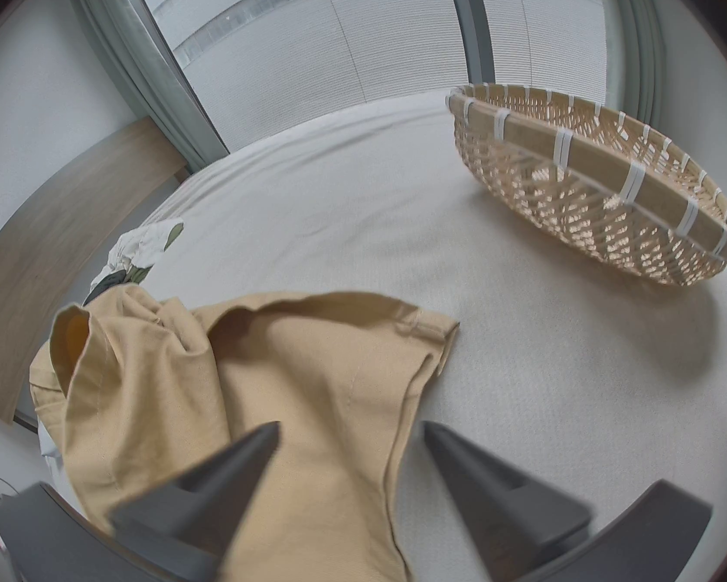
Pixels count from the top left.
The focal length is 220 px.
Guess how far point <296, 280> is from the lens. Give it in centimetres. around 18 cm
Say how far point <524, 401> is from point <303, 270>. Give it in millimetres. around 177 mm
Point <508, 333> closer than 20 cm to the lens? yes
